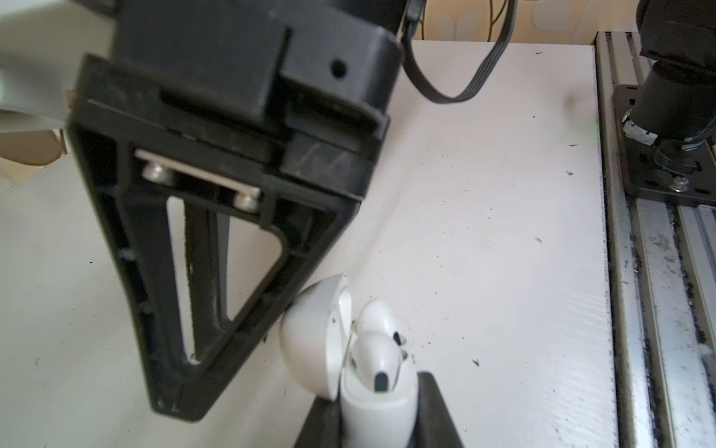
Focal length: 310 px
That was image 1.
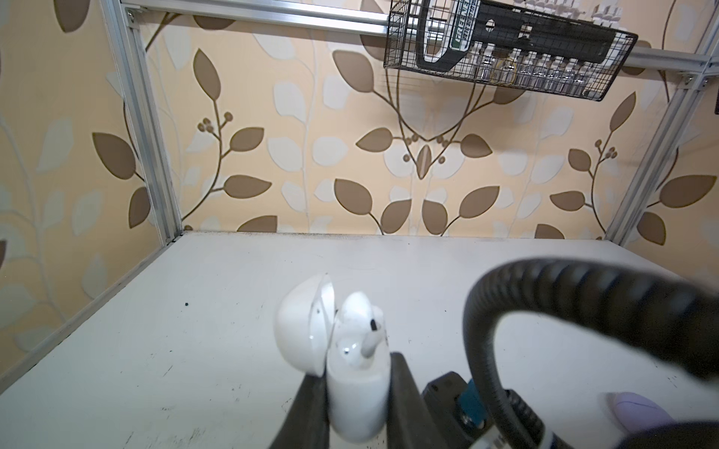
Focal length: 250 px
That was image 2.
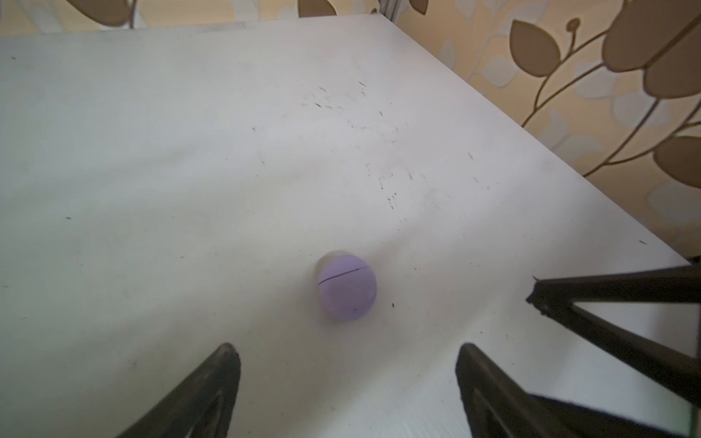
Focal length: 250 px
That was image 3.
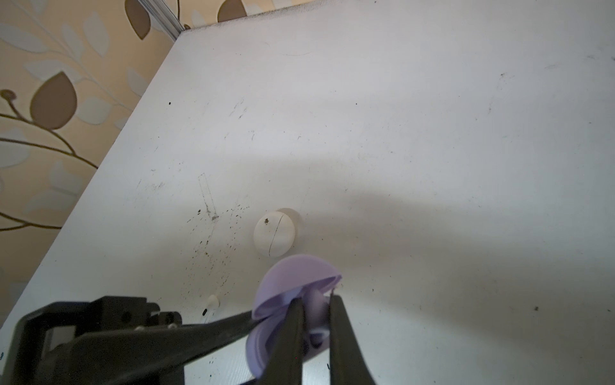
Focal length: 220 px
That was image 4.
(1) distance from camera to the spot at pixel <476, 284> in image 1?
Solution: ~0.233 m
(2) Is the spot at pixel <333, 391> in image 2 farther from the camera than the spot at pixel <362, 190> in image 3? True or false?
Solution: false
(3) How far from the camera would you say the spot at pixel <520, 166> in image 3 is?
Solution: ~0.375 m
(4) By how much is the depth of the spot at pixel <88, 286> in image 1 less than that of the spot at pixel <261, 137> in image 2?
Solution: 0.250 m
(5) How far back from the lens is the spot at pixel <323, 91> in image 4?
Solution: ~0.336 m
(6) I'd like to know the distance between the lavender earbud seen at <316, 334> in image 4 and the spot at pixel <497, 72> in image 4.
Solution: ~0.335 m
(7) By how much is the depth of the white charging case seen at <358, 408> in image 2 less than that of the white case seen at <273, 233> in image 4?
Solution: 0.168 m
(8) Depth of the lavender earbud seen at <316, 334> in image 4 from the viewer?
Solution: ~0.097 m
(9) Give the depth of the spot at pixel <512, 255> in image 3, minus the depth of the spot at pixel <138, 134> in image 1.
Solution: 0.211 m
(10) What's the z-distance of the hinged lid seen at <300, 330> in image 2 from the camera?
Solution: ~0.079 m
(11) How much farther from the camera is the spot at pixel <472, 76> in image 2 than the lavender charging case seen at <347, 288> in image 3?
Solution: 0.217 m
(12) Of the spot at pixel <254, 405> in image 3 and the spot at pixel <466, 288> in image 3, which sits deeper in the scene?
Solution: the spot at pixel <466, 288> in image 3
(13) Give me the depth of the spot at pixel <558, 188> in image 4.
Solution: ~0.197 m
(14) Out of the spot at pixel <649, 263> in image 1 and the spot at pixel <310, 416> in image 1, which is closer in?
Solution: the spot at pixel <310, 416> in image 1
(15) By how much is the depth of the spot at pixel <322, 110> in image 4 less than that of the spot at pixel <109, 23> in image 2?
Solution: 0.118 m
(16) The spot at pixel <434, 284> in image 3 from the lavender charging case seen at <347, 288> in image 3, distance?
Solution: ~0.094 m
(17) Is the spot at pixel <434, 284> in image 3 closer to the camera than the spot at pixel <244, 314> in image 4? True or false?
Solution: false
